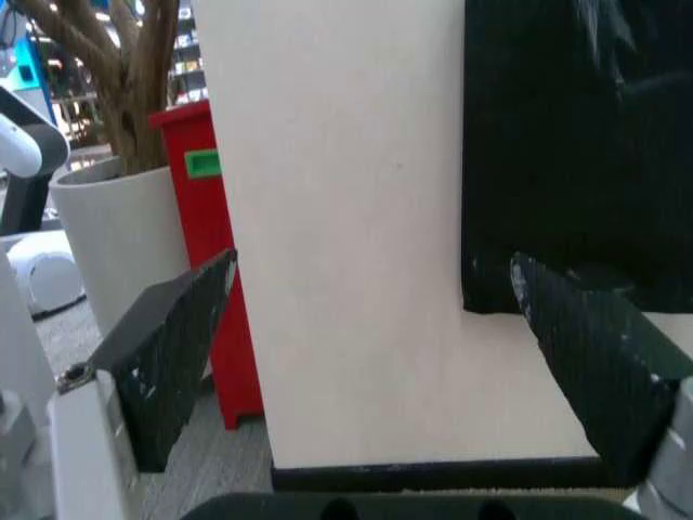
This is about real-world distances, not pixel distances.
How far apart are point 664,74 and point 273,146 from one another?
0.508 meters

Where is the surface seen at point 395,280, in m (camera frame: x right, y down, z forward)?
(0.084, 0.023, 0.582)

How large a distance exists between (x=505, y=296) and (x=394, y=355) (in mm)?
200

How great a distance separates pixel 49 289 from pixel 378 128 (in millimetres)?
1583

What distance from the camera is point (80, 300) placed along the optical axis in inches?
61.10

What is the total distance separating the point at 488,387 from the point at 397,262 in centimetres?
24.4

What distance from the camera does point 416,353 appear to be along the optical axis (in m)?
0.617

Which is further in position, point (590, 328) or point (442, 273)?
point (442, 273)

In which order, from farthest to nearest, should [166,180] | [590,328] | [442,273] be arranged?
[166,180]
[442,273]
[590,328]

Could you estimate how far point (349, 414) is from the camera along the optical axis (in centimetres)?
66.5

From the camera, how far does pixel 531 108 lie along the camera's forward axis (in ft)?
1.494

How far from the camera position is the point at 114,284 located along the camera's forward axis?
81.9cm

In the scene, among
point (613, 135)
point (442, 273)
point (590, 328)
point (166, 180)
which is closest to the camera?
point (590, 328)

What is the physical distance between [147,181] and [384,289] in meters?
0.552

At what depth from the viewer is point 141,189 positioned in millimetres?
759

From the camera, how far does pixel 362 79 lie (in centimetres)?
50.0

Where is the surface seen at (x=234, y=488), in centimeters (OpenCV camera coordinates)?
(-23.7, 36.4, 74.8)

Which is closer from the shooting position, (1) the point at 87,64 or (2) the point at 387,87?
(2) the point at 387,87

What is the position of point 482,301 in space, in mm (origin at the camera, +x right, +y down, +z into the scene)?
(211, 46, 539)

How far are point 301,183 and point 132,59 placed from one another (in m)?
0.593

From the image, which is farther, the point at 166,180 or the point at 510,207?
the point at 166,180

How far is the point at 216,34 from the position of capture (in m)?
0.493

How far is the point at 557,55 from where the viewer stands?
0.433 meters
